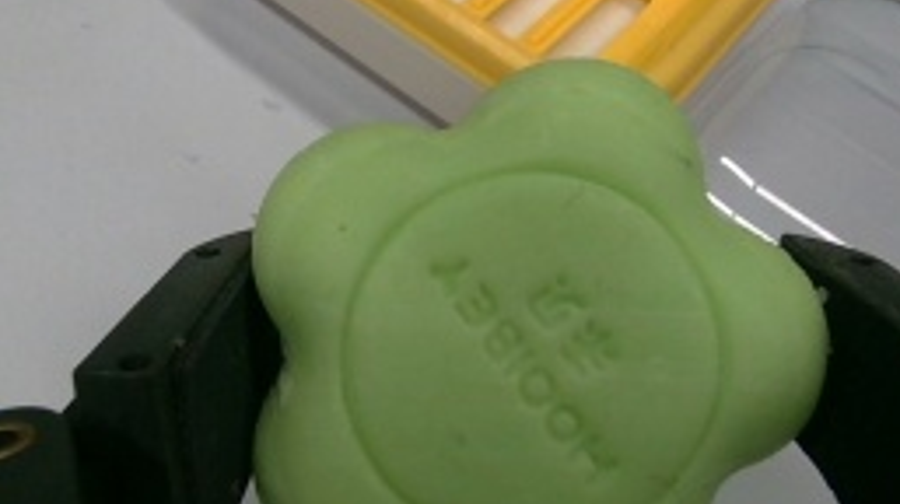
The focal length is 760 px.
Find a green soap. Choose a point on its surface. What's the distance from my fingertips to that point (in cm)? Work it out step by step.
Where the fingertips would meet: at (517, 299), depth ≈ 11.2 cm
Green soap: at (555, 334), depth ≈ 7.2 cm
Forward = object depth − fingertip depth = 7.2 − 11.2 = -4.0 cm
Right of the fingertips ≈ 0.0 cm
Down from the fingertips ≈ 0.1 cm
Total distance = √(forward² + right² + down²) = √((-4.0)² + 0.0² + 0.1²) = 4.0 cm
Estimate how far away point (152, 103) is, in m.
0.179
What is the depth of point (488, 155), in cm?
7.4
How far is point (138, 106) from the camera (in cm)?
17.8
